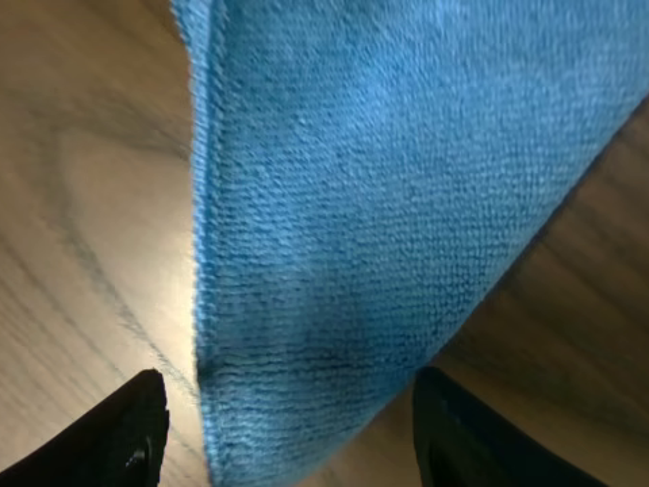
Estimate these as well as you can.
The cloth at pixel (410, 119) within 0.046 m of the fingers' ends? no
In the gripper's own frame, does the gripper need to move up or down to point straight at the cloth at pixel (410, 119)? up
